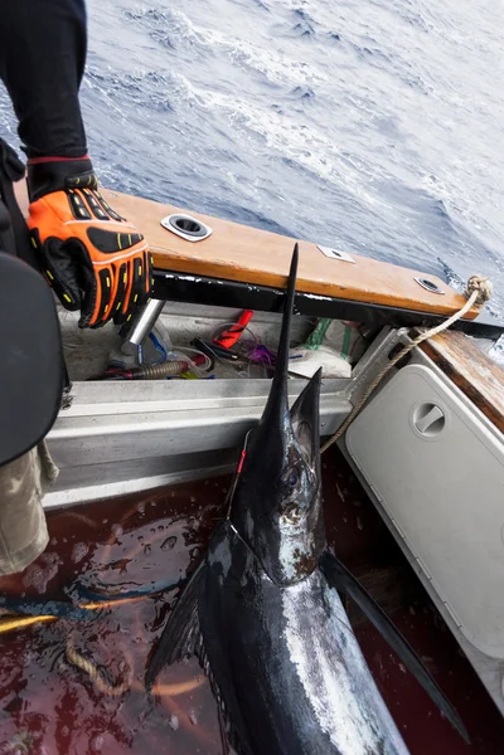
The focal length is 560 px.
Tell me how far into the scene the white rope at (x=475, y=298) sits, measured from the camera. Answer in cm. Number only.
125.7

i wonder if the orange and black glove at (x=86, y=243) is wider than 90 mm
yes

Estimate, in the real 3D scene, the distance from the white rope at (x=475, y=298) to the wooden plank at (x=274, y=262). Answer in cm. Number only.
49.6

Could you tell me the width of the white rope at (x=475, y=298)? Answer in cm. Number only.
1.4

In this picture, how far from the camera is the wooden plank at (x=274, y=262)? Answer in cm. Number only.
107.2

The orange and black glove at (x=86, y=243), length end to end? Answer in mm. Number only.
249

